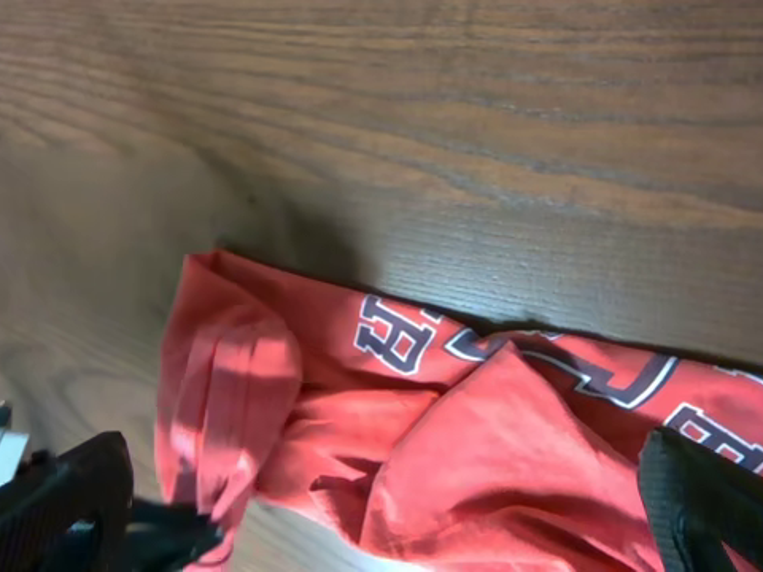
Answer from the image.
- For the coral-red garment at (447, 442), what's the left/right correction for the gripper (centimeters)? A rough figure will do. Return JSON. Positive means right.
- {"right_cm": 3}
- depth of the coral-red garment at (447, 442)
(in centimeters) A rough figure will do. Return JSON.
- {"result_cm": 27}
